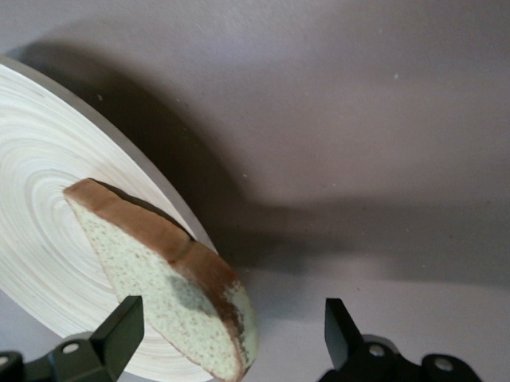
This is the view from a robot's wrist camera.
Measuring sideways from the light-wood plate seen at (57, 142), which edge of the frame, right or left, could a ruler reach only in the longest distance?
Right.
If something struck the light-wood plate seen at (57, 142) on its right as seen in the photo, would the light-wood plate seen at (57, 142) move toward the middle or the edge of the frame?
The edge.
